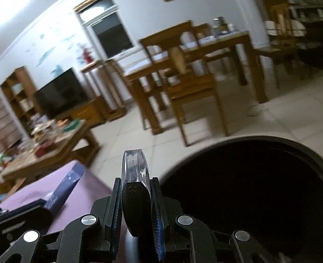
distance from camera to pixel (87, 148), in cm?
234.1
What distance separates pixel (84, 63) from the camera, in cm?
336.1
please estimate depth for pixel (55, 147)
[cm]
181.6
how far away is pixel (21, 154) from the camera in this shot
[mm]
2266
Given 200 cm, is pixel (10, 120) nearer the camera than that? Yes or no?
no
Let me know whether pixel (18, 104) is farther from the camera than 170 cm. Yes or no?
yes
